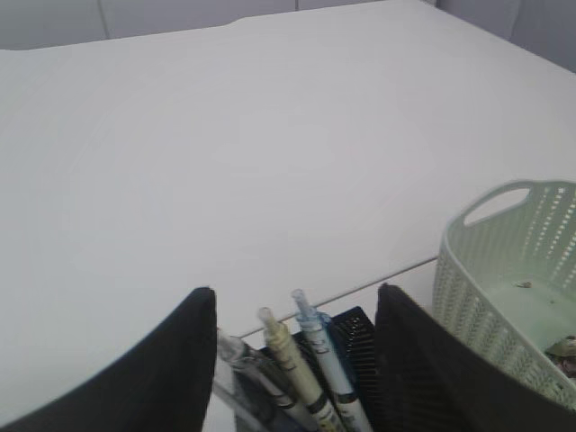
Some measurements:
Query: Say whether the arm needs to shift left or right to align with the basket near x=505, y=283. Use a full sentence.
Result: The lateral correction needed for the basket near x=505, y=283 is to the right.
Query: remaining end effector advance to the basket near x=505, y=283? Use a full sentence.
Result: To be level with the basket near x=505, y=283, the gripper must still advance 0.218 meters.
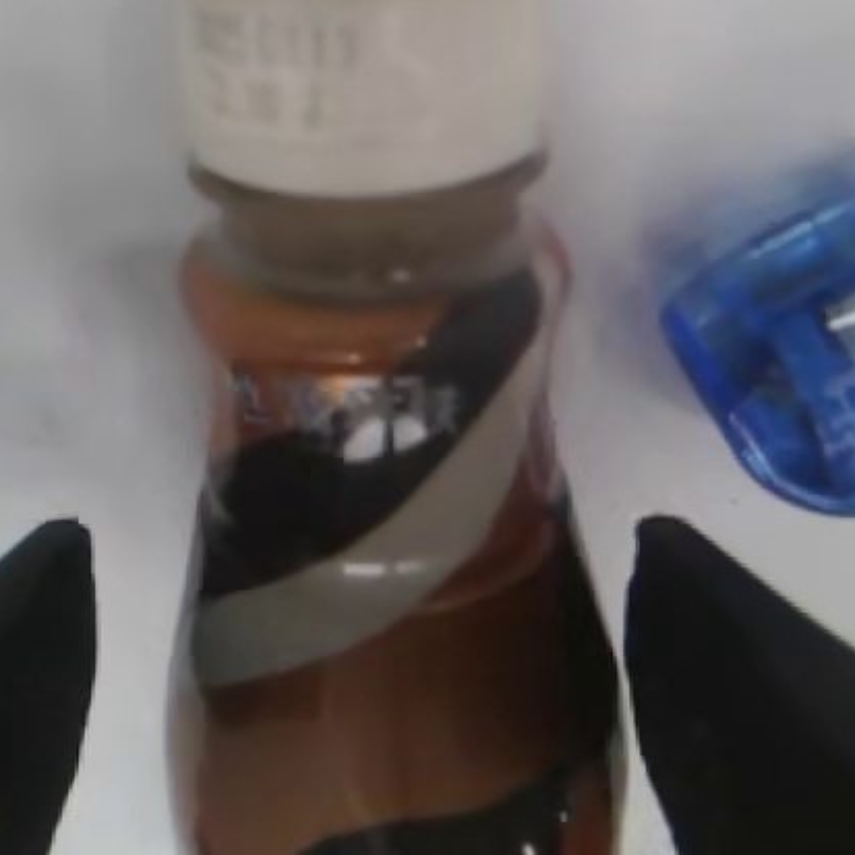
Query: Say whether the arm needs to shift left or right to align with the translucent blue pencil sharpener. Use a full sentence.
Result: The lateral correction needed for the translucent blue pencil sharpener is to the right.
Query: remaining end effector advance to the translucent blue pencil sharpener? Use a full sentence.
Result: To be level with the translucent blue pencil sharpener, the gripper must still advance 0.007 meters.
